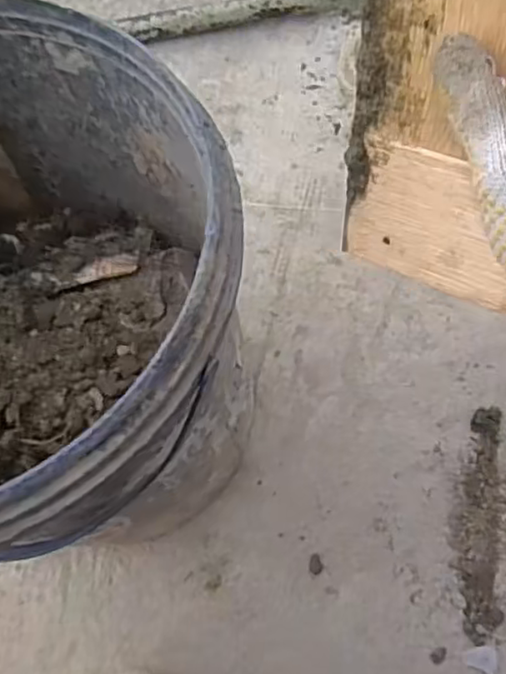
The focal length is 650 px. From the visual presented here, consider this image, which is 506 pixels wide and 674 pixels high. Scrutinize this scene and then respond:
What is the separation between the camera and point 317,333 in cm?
69.4

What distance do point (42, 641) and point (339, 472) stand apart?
30.7 cm

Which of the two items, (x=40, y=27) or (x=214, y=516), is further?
(x=214, y=516)

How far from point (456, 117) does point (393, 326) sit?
0.455 metres

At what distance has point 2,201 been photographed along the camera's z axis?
1.765 feet

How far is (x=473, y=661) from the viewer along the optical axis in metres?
0.566

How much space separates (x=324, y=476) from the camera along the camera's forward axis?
2.097 ft

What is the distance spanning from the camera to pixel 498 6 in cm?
23.3

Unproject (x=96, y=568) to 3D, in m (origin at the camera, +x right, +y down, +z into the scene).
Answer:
(-0.141, 0.216, 0.638)

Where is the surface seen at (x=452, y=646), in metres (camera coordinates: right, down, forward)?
(0.182, 0.279, 0.573)

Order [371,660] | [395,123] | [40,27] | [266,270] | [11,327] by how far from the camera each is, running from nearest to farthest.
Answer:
1. [395,123]
2. [40,27]
3. [11,327]
4. [371,660]
5. [266,270]

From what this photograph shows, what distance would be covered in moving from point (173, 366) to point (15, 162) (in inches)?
11.63

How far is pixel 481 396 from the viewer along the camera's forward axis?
0.648 m

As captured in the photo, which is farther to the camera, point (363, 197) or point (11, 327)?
point (11, 327)

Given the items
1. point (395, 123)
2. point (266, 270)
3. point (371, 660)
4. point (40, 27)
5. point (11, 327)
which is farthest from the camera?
point (266, 270)

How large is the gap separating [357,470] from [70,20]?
455 mm

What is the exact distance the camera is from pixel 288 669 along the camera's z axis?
58.7 cm

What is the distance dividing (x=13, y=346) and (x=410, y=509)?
386 mm

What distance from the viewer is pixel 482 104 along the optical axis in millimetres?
230

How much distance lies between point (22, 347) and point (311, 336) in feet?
1.048

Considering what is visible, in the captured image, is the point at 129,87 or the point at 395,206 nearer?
the point at 395,206

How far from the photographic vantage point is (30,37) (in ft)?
1.340

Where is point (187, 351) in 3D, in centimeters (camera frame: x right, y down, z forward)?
(-2.9, 0.6, 31.3)
